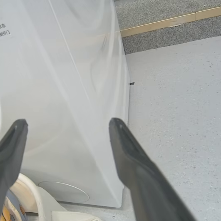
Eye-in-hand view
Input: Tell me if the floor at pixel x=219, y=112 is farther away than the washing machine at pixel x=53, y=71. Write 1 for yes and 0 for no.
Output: 1
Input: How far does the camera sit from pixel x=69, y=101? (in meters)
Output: Pixel x=69, y=101 sits about 0.230 m away.
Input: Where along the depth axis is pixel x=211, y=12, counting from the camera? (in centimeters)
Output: 78.1 cm.
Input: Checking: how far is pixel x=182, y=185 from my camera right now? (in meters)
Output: I'd estimate 0.497 m.
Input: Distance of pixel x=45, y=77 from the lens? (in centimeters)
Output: It's 20.2 cm away.
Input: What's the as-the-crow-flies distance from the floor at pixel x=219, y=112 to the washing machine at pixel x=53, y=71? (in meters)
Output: Close to 0.533 m.
